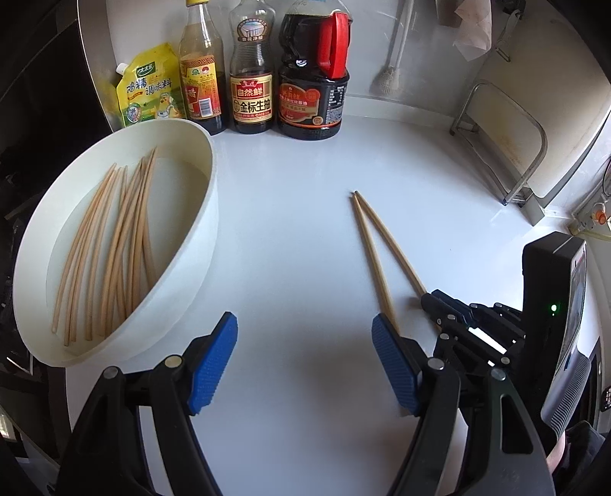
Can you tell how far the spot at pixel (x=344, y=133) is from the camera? around 338 millimeters
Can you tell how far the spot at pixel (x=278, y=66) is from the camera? around 248 millimeters
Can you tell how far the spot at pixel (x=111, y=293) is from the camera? around 151 millimeters
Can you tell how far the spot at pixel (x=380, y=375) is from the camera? around 173 millimeters
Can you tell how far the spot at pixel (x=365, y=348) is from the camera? around 184 millimeters
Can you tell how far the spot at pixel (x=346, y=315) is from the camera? around 198 millimeters
